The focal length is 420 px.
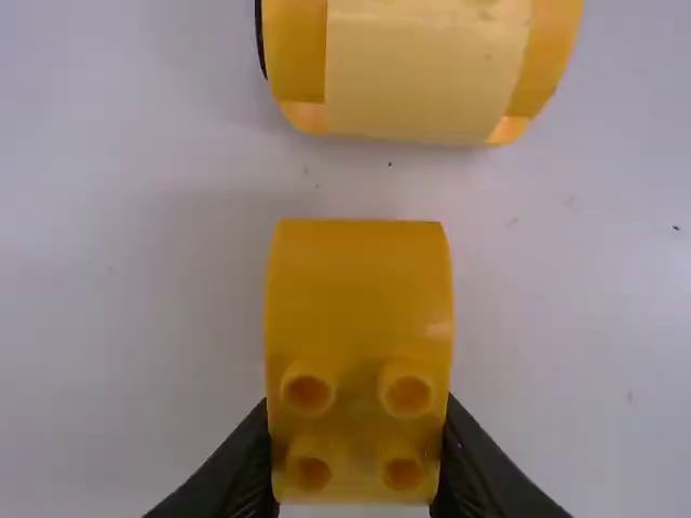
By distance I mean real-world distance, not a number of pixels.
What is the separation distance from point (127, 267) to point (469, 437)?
0.303ft

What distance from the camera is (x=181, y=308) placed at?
0.368 feet

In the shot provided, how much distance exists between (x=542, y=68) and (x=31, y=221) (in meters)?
0.12

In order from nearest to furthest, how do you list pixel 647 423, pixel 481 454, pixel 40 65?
pixel 481 454, pixel 40 65, pixel 647 423

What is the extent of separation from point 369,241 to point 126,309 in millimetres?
74

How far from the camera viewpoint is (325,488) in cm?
7.7

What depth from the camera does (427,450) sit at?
0.07 m

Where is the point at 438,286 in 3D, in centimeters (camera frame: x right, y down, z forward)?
(1.4, 0.4, 7.3)

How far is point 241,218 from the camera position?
0.11m

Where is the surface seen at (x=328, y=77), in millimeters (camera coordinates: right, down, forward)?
(-5, -32, 73)

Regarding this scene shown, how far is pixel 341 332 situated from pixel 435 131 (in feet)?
0.15

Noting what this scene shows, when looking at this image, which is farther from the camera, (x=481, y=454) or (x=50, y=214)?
(x=50, y=214)

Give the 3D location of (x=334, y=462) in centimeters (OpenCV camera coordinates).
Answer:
(-0.4, 3.6, 7.5)

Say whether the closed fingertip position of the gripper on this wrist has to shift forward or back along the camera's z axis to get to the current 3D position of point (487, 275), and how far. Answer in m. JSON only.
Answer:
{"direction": "forward", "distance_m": 0.018}

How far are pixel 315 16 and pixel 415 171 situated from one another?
4.6 cm

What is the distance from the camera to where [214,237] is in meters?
0.11

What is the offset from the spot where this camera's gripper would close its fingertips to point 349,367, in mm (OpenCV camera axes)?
(-1, -17, -23)

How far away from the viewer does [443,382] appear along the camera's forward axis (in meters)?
0.07

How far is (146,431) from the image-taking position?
118mm

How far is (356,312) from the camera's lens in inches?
2.79

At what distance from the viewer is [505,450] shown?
122mm

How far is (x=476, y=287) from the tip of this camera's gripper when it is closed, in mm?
46

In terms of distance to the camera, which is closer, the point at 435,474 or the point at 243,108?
the point at 435,474

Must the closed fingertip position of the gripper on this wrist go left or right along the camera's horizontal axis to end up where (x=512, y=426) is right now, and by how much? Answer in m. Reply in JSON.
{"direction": "right", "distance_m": 0.045}

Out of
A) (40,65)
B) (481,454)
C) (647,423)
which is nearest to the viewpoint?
(481,454)

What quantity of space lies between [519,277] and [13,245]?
0.13 meters
